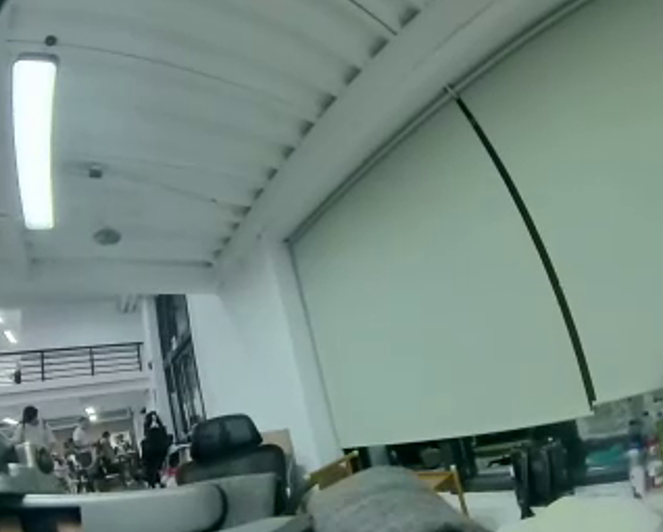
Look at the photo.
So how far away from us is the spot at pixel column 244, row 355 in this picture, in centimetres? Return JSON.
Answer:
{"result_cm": 290.6}
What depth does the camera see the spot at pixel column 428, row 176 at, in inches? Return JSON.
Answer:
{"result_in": 72.2}
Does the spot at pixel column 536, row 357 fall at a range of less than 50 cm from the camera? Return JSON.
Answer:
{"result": false}
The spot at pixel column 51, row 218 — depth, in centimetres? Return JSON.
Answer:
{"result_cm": 158.6}
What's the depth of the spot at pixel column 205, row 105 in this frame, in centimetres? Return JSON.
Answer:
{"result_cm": 185.3}
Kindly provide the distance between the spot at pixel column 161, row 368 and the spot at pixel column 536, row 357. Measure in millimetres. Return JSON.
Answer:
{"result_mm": 7218}
